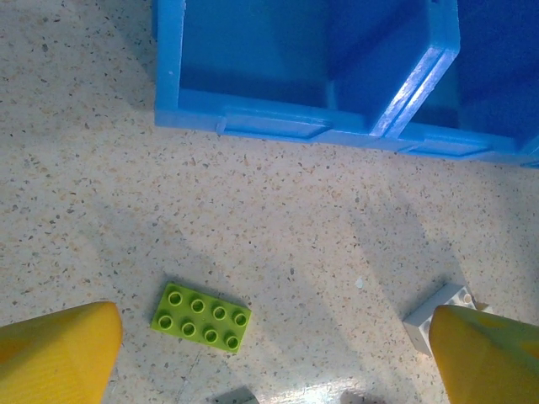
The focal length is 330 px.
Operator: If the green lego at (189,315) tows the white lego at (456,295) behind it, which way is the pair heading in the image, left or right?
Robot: Left
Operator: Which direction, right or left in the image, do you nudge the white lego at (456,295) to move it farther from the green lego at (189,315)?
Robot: Right
